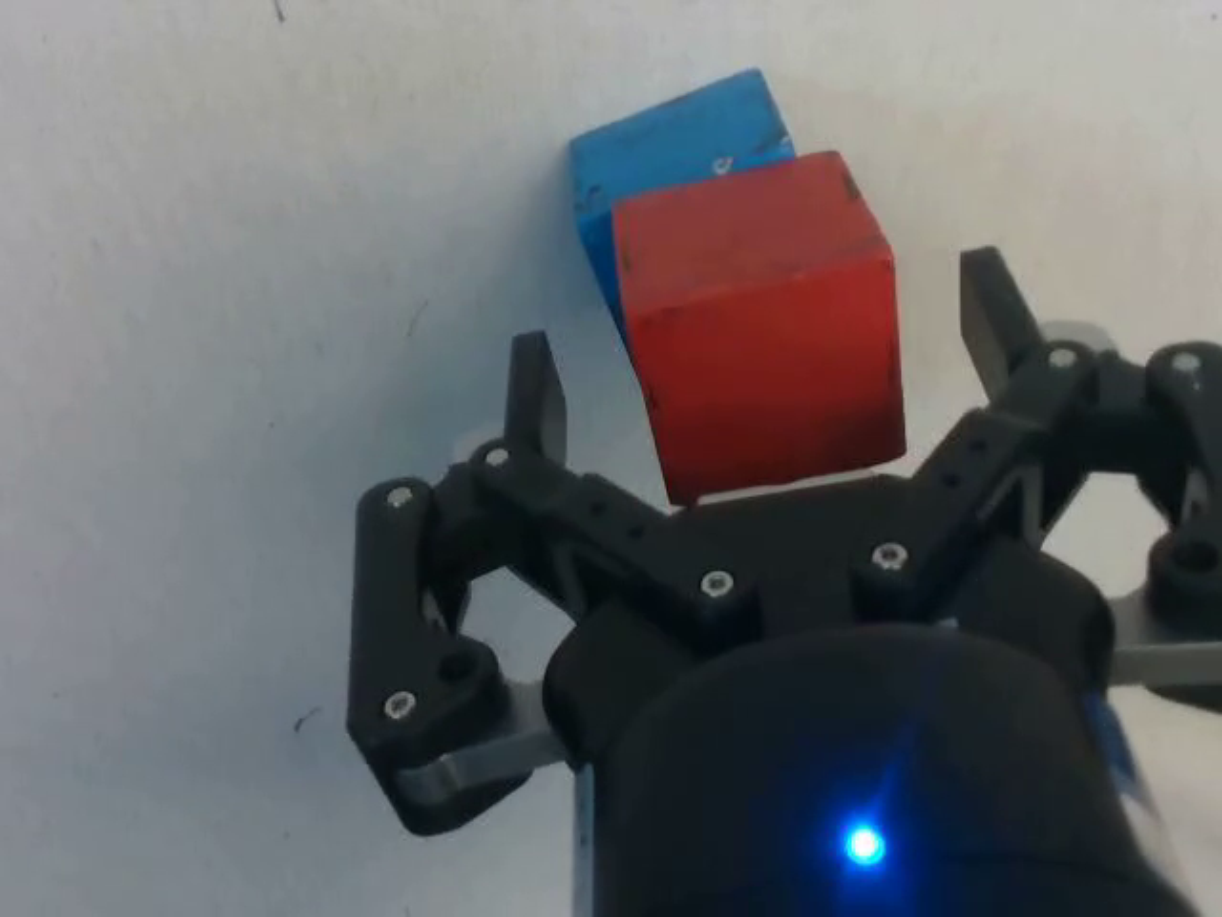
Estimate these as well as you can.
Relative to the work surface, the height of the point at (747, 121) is 3.1 centimeters.
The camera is 28.2 centimeters above the work surface.
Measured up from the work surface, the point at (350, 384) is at 0.0 centimeters.
